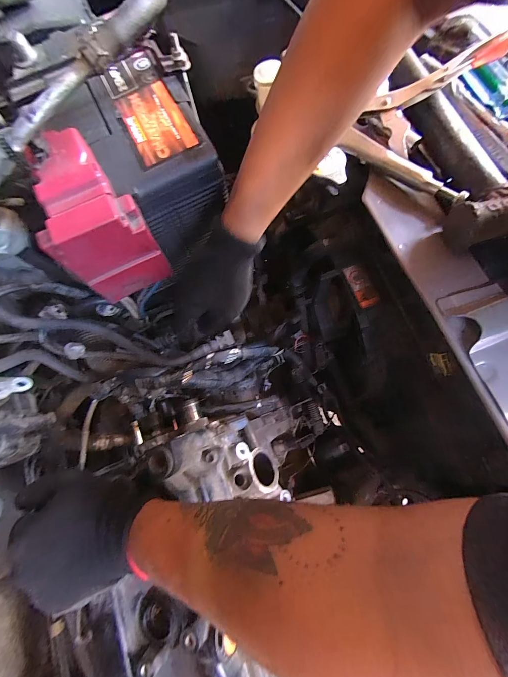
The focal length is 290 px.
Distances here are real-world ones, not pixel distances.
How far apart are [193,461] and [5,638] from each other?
1.073ft

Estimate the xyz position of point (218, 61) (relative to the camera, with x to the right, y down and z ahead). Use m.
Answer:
(-0.056, -0.427, 0.462)

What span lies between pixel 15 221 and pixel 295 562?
43.9 cm

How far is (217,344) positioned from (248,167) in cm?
19.1

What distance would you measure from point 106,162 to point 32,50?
0.622 ft

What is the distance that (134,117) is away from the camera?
291mm

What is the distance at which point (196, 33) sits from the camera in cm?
43.0

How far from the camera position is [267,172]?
0.818 feet

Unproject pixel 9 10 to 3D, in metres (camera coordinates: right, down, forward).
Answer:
(-0.274, -0.364, 0.330)

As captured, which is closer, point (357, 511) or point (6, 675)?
point (357, 511)

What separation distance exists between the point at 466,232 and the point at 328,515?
30.4 centimetres

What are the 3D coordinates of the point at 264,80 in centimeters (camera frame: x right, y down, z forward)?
(1.1, -30.7, 35.6)

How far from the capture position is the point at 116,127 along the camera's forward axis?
0.29 m

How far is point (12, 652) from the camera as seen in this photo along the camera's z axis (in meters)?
0.33

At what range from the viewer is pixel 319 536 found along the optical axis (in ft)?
0.50

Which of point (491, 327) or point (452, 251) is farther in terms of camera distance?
point (452, 251)

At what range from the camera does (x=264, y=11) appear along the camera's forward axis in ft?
1.38

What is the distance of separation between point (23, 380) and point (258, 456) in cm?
28.2

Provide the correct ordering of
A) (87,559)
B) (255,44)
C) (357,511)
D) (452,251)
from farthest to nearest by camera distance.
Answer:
(255,44) > (452,251) > (87,559) > (357,511)

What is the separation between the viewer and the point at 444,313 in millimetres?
277

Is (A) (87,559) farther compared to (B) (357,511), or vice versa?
(A) (87,559)

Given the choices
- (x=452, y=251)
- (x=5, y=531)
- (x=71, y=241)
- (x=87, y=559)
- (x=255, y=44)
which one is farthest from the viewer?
(x=255, y=44)

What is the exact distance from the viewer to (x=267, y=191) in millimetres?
257
